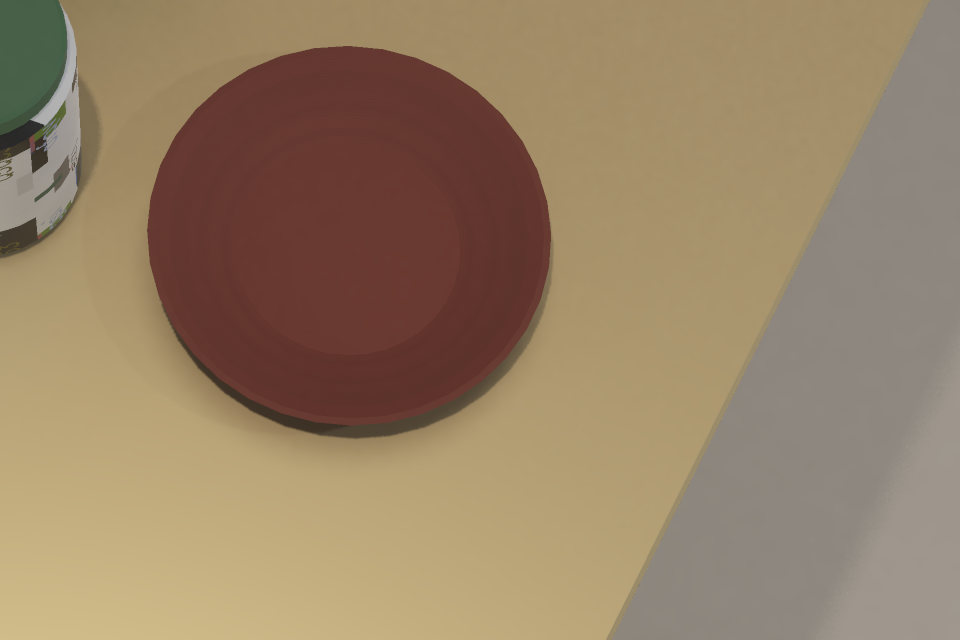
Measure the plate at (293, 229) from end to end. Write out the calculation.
Real size ≈ 16.4 cm
Edge pixels: (149, 216), (549, 254)
Apparent size = √((549 − 149)² + (254 − 216)²) = 402 px
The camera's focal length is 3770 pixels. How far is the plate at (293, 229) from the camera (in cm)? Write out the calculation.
Depth = focal length × real size ÷ apparent size = 3770 × 16.4 ÷ 402 = 153.8 cm
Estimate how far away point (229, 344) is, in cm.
152.7
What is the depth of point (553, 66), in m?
1.59
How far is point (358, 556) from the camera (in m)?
1.52
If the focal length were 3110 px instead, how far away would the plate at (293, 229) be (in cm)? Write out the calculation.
Depth = focal length × real size ÷ apparent size = 3110 × 16.4 ÷ 402 = 126.9 cm
